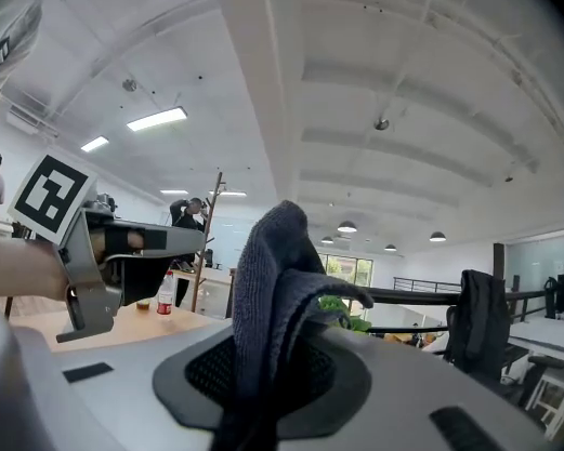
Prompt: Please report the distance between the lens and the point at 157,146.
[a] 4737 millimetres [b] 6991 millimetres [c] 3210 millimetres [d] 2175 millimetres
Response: [c] 3210 millimetres

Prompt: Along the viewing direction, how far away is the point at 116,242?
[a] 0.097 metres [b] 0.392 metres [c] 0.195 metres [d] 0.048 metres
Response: [a] 0.097 metres

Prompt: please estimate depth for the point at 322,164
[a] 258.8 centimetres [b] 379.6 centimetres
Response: [b] 379.6 centimetres

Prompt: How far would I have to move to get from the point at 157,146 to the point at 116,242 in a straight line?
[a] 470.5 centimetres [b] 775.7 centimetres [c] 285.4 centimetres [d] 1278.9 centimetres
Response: [a] 470.5 centimetres

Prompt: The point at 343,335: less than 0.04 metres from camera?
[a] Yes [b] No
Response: [b] No

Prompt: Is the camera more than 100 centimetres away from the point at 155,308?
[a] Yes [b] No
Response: [b] No

